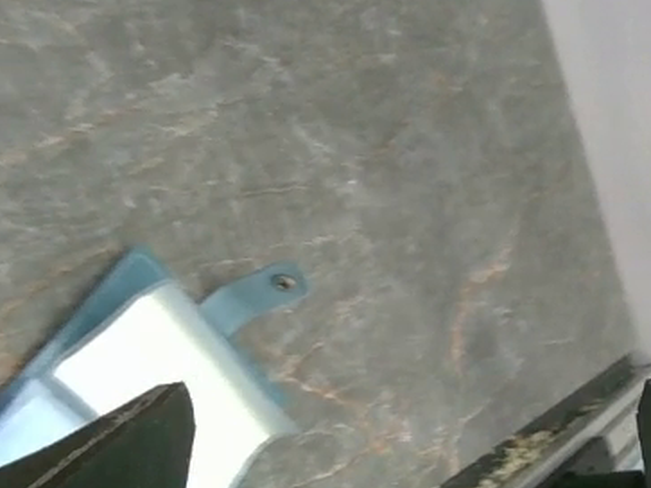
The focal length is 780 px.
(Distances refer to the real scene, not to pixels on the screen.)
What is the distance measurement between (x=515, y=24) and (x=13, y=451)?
594 millimetres

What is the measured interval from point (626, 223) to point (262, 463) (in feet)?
1.81

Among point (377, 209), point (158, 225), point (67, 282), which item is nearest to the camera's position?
point (67, 282)

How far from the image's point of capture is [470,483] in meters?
0.49

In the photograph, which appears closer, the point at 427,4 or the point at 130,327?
the point at 130,327

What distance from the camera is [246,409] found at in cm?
33.6

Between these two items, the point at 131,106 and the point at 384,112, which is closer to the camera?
the point at 131,106

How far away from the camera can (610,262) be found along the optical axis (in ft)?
2.47

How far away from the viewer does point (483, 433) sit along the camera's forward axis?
509 millimetres

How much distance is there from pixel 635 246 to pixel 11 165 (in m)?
0.64

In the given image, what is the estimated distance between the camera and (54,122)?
0.34 metres

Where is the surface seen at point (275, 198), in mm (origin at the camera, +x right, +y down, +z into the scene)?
(-25, -24, 424)

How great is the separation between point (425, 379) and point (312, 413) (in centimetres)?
10.5

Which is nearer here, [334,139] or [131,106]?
[131,106]

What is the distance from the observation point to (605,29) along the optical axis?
772 millimetres

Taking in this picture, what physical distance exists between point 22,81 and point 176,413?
235 millimetres

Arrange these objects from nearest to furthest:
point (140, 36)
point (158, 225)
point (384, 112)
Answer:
point (158, 225) → point (140, 36) → point (384, 112)

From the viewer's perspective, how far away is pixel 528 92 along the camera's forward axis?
0.70m

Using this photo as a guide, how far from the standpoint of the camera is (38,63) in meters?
0.34

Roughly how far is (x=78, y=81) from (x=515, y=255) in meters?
0.37

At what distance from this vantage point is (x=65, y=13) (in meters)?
0.36

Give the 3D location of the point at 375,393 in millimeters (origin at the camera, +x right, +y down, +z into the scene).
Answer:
(30, 86, 441)

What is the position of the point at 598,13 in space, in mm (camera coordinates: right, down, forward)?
(276, -233, 775)
